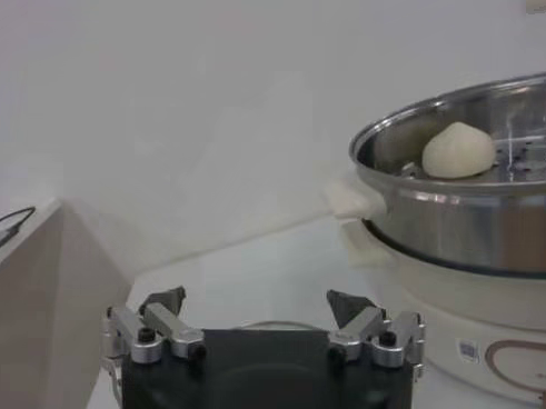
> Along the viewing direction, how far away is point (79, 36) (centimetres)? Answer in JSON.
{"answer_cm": 57.0}
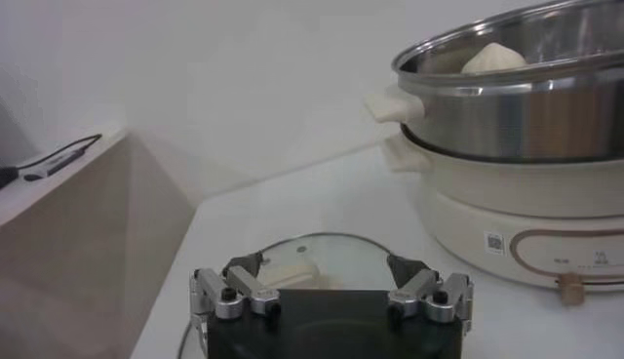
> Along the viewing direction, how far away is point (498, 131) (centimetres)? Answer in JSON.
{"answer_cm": 24.3}
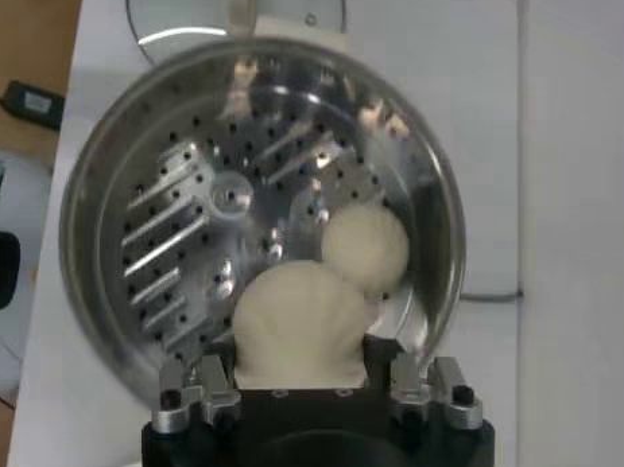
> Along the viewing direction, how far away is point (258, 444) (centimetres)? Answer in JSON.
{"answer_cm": 13.5}
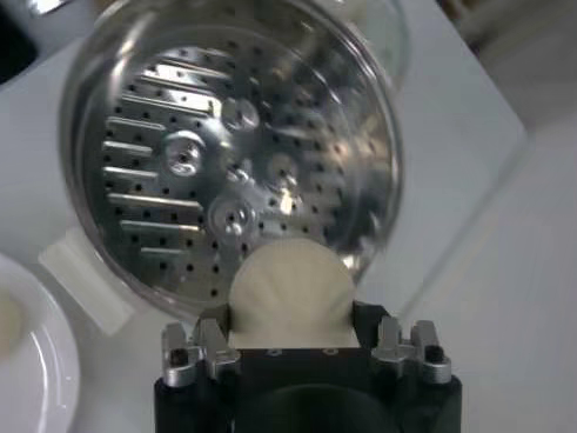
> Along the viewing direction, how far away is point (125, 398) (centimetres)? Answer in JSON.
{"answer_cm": 45.6}
